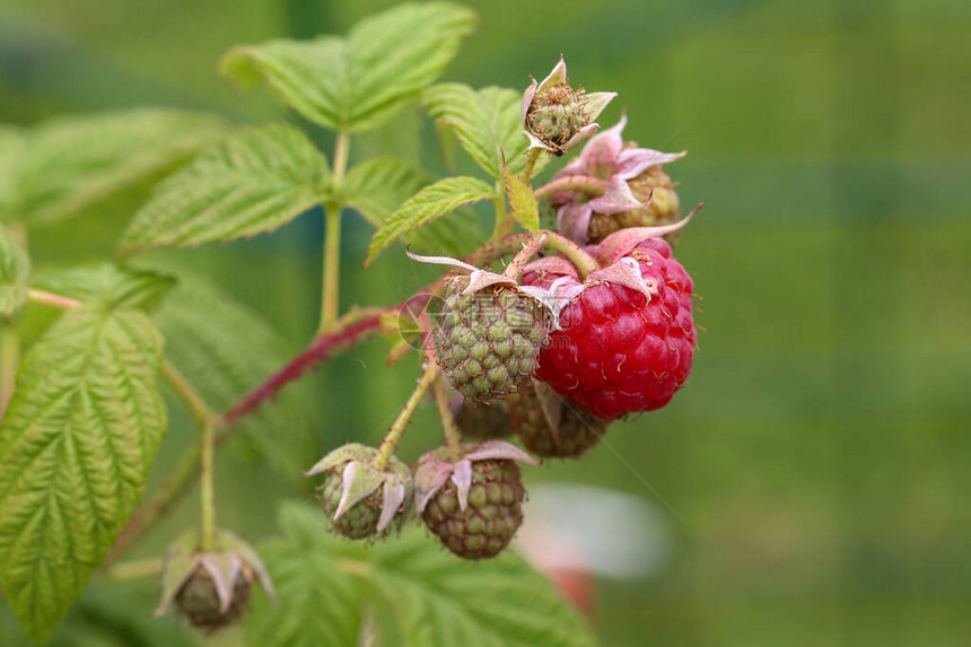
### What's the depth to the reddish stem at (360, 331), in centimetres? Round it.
20

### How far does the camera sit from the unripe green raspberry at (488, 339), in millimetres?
164

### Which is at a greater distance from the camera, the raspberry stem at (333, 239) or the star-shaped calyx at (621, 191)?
raspberry stem

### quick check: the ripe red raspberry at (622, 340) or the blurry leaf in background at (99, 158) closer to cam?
ripe red raspberry

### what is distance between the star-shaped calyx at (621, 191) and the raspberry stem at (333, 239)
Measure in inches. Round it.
2

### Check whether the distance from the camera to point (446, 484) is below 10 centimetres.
No

